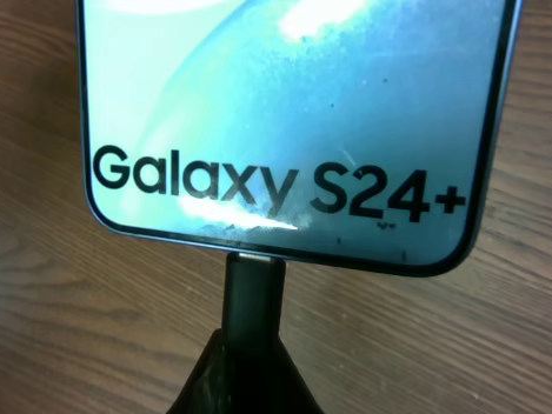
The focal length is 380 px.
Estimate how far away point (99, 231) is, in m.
0.262
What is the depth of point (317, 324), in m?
0.211
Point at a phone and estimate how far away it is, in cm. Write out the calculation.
Location: (291, 117)
Opposite edges: (84, 138), (494, 138)
Size in pixels = 494 − 84 = 410 px
True size ≈ 7.5 cm
Depth = focal length × true size / size in pixels = 380 × 7.5 / 410 = 7.0 cm
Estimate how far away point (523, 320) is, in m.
0.183
